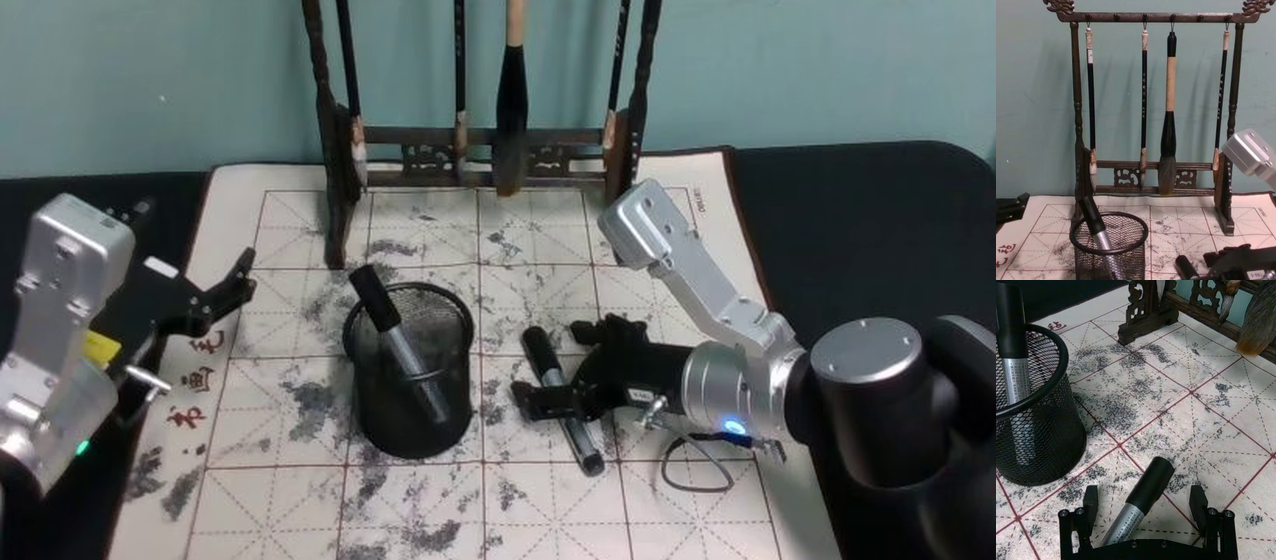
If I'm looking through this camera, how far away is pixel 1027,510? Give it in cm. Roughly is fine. 18 centimetres
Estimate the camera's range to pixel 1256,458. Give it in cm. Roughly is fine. 21 centimetres
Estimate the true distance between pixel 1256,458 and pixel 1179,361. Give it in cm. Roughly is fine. 14 centimetres
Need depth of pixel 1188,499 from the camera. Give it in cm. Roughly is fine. 19 centimetres
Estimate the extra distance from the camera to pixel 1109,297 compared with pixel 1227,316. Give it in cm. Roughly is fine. 15 centimetres
